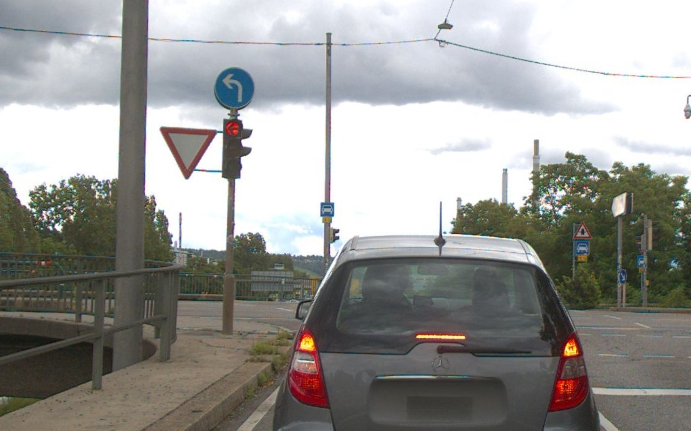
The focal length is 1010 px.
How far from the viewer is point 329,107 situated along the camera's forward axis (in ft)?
154

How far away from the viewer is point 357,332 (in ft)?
17.4

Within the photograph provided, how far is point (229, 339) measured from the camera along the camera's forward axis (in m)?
14.8

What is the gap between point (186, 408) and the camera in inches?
327

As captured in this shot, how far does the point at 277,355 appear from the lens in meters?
11.9

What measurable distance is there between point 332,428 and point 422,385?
53 cm

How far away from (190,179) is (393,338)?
1072 centimetres

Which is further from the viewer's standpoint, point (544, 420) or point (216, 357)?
point (216, 357)

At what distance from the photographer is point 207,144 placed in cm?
1539

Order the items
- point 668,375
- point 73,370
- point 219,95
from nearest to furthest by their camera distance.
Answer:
point 668,375
point 219,95
point 73,370

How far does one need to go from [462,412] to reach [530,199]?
2783 inches

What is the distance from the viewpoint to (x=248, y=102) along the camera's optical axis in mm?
15575

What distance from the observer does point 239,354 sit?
12810 mm

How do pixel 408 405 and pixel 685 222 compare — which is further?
pixel 685 222

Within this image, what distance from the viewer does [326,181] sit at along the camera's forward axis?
46.6m

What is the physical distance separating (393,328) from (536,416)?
85cm

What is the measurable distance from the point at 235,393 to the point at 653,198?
4689 cm

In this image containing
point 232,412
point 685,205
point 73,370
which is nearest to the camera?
point 232,412

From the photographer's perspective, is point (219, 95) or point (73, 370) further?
point (73, 370)

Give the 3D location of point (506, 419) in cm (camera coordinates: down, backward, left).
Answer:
(97, -496, -80)

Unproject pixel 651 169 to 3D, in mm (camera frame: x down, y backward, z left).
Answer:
(-2716, -59898, -18572)

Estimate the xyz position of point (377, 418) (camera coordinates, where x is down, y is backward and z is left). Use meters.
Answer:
(0.97, -5.02, -0.16)

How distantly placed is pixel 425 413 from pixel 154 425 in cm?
318
